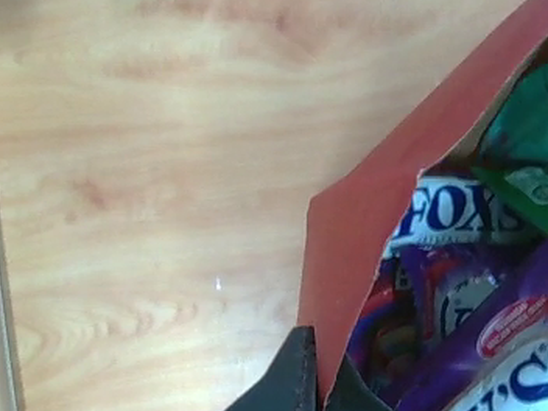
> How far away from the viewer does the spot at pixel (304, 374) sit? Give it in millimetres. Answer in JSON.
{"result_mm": 109}
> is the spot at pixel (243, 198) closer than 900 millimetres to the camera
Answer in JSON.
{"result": true}
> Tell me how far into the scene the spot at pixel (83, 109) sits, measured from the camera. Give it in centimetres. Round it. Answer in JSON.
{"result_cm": 40}
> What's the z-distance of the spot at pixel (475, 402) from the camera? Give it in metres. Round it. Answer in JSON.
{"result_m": 0.17}
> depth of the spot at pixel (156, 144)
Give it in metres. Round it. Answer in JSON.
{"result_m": 0.39}
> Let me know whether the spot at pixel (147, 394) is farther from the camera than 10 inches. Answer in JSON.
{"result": true}
